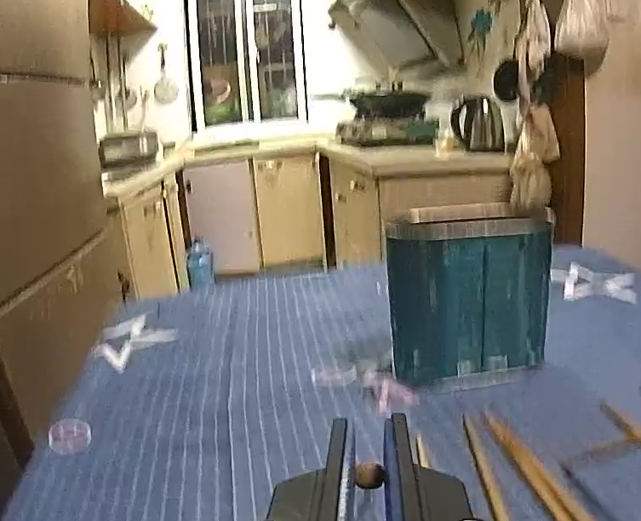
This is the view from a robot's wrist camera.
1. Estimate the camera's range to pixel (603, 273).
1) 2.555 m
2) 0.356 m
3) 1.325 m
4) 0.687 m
4
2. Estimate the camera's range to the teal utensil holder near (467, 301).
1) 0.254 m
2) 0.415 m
2
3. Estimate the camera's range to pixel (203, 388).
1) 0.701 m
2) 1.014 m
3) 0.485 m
3
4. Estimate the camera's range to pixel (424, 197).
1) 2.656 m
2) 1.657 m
2
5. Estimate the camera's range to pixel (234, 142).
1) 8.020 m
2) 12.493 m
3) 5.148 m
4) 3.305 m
4
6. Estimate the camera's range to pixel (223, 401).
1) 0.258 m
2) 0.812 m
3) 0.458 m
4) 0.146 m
3
